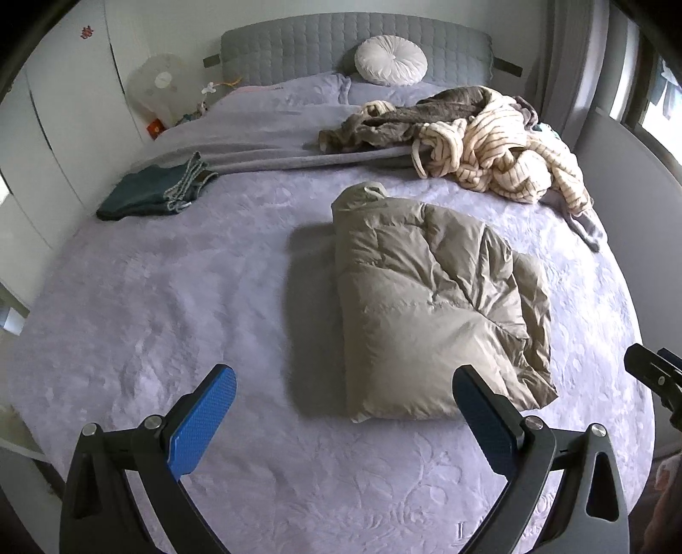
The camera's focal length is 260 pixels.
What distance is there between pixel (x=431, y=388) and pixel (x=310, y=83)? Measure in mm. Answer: 1460mm.
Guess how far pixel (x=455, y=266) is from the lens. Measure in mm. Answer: 304mm.
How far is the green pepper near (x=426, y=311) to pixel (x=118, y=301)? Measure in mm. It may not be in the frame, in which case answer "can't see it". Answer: can't see it
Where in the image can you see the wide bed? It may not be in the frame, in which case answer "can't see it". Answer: (x=171, y=307)
